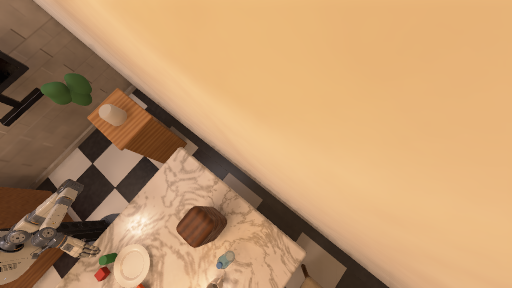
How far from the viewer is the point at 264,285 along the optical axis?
1235 millimetres

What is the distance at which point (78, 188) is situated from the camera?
123.0cm

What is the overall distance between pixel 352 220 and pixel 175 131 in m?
2.542

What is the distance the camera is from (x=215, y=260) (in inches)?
51.68

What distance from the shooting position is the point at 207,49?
16.4 centimetres

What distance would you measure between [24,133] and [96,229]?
140.9cm

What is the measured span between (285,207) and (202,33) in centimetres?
214.5

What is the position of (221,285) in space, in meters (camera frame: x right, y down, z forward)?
(-0.210, 0.860, 1.228)

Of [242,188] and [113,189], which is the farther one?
[113,189]

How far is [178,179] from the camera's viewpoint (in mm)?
1518

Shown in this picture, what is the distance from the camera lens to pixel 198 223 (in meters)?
1.098

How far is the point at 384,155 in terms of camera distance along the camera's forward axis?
120mm

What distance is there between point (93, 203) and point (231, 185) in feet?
5.538

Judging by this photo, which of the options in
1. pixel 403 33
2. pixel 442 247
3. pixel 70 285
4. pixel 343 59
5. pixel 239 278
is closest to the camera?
pixel 403 33

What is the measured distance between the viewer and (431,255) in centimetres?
22.0

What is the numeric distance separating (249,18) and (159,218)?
1.623 metres

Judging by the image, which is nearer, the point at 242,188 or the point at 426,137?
the point at 426,137

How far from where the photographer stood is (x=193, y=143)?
2.494 metres

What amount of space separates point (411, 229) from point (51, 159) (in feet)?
11.878

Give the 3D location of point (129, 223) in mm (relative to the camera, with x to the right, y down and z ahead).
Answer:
(-915, 575, 1460)

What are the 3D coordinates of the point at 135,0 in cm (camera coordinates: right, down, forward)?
(-10.7, -12.8, 18.0)

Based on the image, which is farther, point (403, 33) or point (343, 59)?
point (343, 59)

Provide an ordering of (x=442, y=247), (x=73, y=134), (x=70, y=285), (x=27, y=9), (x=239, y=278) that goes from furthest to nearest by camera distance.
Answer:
1. (x=73, y=134)
2. (x=27, y=9)
3. (x=70, y=285)
4. (x=239, y=278)
5. (x=442, y=247)
